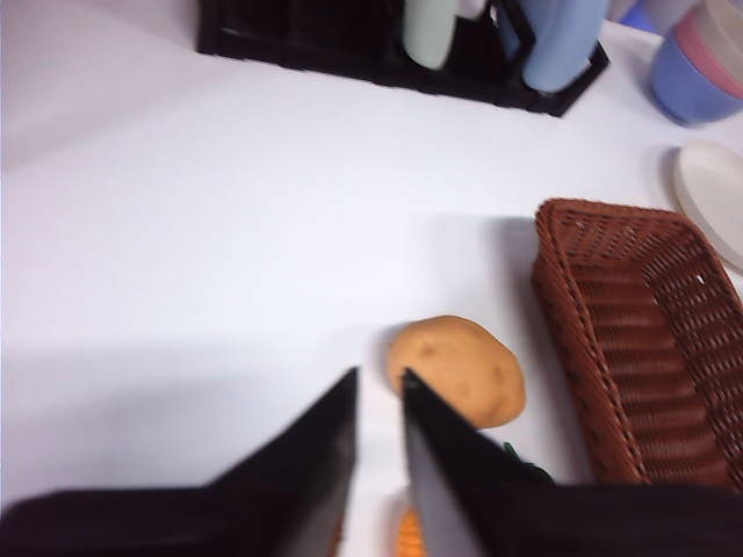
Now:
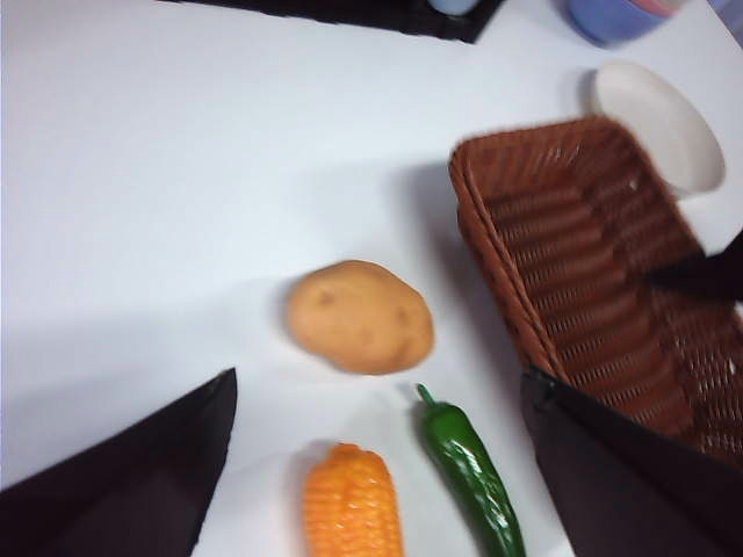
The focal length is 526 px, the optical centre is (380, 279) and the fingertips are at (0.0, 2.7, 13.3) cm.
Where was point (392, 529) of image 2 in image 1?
out of view
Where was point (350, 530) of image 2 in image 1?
out of view
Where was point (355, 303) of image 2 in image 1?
[456, 357]
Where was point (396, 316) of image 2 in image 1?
[492, 373]
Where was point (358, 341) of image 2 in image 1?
[456, 393]
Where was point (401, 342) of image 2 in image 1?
[496, 398]
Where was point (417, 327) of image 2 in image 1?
[511, 385]
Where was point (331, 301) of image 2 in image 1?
[433, 352]
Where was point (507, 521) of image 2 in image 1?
out of view
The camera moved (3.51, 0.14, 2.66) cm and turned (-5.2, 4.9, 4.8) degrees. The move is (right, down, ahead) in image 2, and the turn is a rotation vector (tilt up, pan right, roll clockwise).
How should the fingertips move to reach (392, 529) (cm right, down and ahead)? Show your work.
In image 1: out of view, so can't triangulate
Depth by eye ~ 25.8 cm
Right of the camera = (x - centre x) * depth / focal length = (392 - 380) * 25.8 / 526 = 0.6 cm
Down from the camera = (y - centre y) * depth / focal length = (529 - 279) * 25.8 / 526 = 12.3 cm
Offset = (right, down, depth) - fingertips = (0.6, 12.3, 25.8) - (0.0, 2.7, 13.3) = (0.6, 9.6, 12.5) cm
Would closing now pinch that exact spot? no
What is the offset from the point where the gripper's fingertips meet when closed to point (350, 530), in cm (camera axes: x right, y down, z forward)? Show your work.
In image 1: out of view, so can't triangulate
Depth by eye ~ 24.7 cm
Right of the camera = (x - centre x) * depth / focal length = (350 - 380) * 24.7 / 526 = -1.4 cm
Down from the camera = (y - centre y) * depth / focal length = (530 - 279) * 24.7 / 526 = 11.8 cm
Offset = (right, down, depth) - fingertips = (-1.4, 11.8, 24.7) - (0.0, 2.7, 13.3) = (-1.4, 9.1, 11.4) cm
Would closing now pinch that exact spot? no
